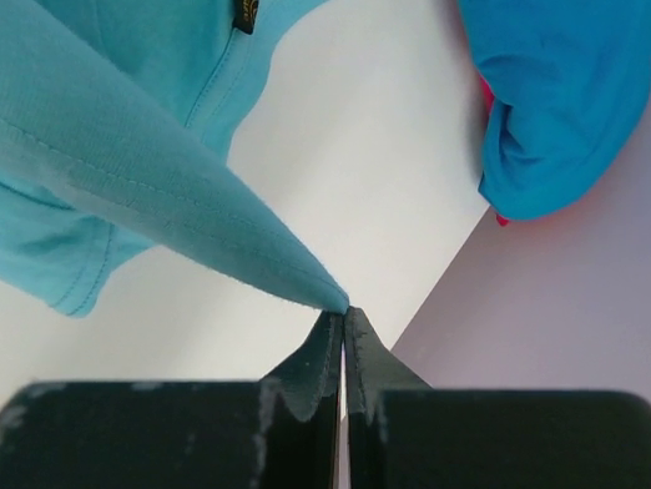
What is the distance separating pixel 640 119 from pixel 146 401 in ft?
1.398

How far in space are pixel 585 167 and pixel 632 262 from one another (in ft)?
0.254

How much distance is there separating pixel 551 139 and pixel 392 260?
0.135m

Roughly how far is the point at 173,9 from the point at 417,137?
0.557ft

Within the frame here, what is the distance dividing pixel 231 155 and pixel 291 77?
50 mm

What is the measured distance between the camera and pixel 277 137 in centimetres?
24.1

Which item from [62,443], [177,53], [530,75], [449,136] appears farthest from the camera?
[449,136]

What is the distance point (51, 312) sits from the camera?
0.699 ft

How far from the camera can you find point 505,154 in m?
0.289

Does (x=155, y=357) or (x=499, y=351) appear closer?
(x=155, y=357)

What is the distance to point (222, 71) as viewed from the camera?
0.646 feet

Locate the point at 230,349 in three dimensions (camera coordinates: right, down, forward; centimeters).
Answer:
(-5.8, 6.6, 28.1)

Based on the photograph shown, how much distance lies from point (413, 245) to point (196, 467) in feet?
1.040

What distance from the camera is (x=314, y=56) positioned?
23.5cm

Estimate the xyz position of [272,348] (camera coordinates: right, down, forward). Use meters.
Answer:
(-0.034, 0.070, 0.301)

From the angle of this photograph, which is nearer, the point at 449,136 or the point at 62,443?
the point at 62,443

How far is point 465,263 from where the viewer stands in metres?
0.389

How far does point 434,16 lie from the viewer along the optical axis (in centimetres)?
26.6

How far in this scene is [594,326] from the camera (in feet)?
1.021

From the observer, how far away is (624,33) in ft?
0.826

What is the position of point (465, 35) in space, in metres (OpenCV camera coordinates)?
(0.091, -0.134, 0.285)

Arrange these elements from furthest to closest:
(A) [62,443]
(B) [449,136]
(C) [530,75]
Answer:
(B) [449,136] > (C) [530,75] > (A) [62,443]

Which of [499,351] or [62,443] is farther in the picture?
[499,351]
